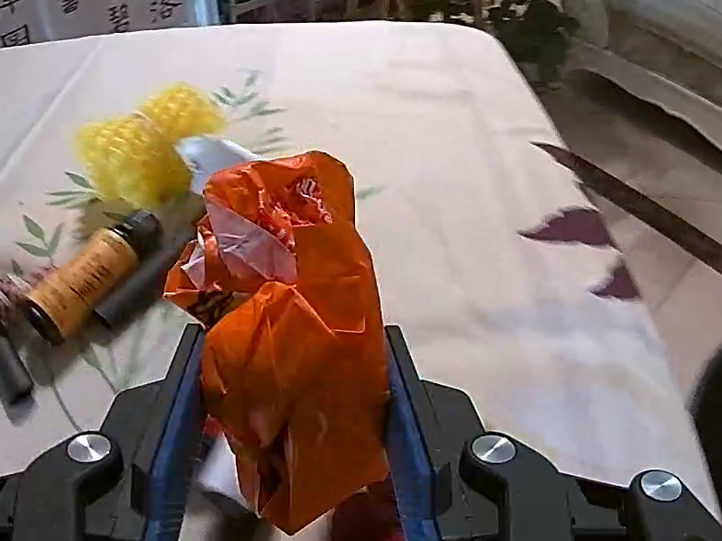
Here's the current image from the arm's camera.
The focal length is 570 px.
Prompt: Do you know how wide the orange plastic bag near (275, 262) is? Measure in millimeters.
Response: approx. 35 mm

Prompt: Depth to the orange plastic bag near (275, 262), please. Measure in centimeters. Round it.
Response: approx. 11 cm

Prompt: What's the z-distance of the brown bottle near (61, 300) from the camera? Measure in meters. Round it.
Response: approx. 0.21 m

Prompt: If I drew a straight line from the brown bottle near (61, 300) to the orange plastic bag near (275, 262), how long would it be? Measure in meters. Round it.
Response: approx. 0.13 m

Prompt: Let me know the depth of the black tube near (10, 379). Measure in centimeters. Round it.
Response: approx. 19 cm

